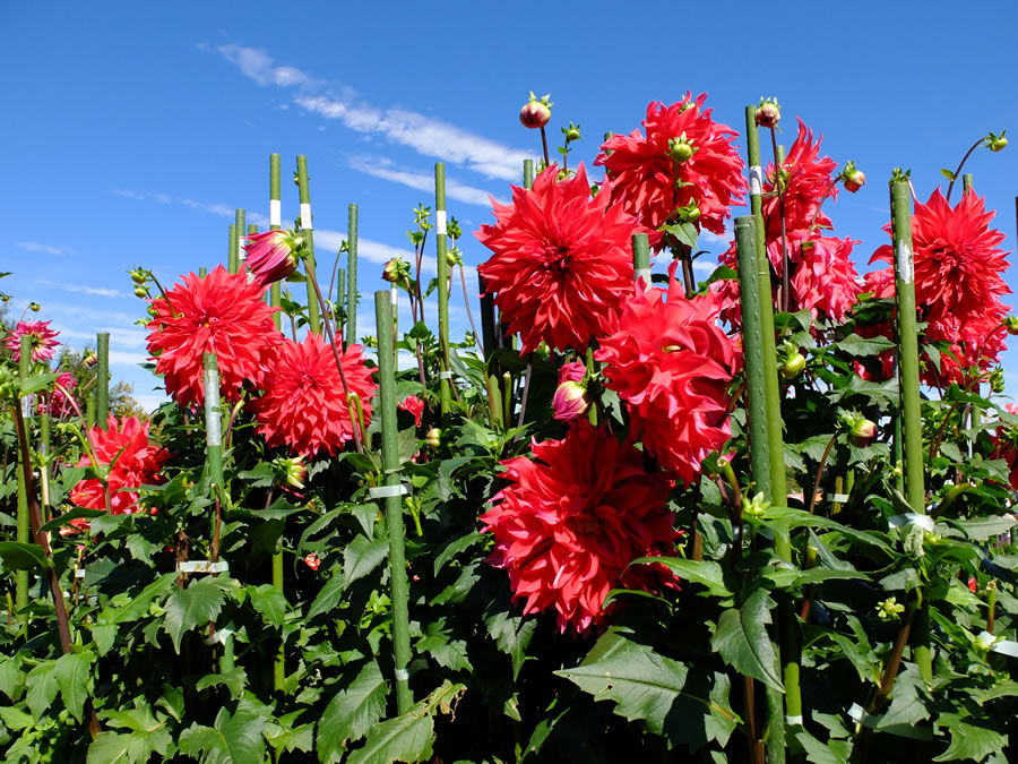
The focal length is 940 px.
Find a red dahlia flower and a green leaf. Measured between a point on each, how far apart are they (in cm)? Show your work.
Red dahlia flower: pixel (672, 374), depth ≈ 83.7 cm
Green leaf: pixel (630, 679), depth ≈ 88.0 cm
Difference in the image plane ≈ 28.6 cm
Depth difference = 88.0 - 83.7 = 4.3 cm
Distance = √(difference in the image plane² + depth difference²) = √(28.6² + 4.3²) = 28.9 cm
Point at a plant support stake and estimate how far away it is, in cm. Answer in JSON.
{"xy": [395, 494], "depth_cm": 115.0}
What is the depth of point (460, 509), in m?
1.196
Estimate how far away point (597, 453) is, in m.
0.983
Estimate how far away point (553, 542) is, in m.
0.963
